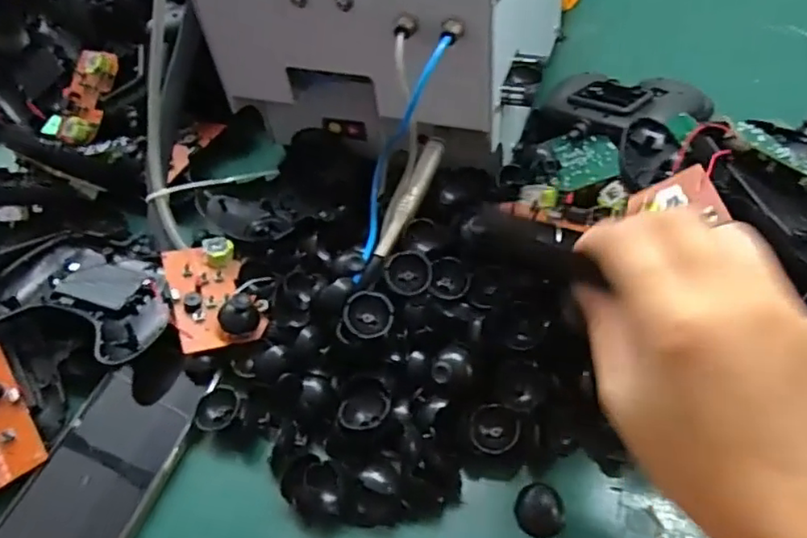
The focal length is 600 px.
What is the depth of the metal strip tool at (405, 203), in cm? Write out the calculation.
Edge pixels: (437, 138), (362, 288)
Actual size across the view ≈ 11.3 cm
Apparent size = √((437 − 362)² + (288 − 138)²) = 168 px
Distance from the camera = focal length × actual size / apparent size = 600 × 11.3 / 168 = 40.4 cm
